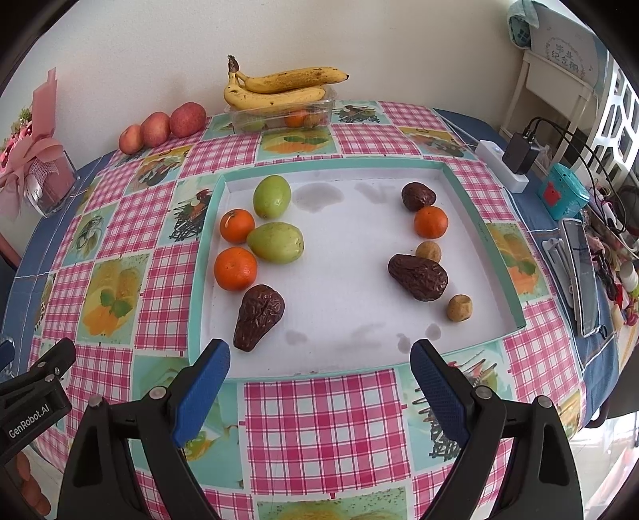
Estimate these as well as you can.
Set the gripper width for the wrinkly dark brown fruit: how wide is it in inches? About 1.2 in
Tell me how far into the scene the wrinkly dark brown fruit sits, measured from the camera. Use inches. About 7.0 in
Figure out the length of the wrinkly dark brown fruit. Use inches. About 2.1 in
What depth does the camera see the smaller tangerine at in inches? About 8.7 in
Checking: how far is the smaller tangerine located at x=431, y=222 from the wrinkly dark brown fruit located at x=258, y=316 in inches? About 7.2 in
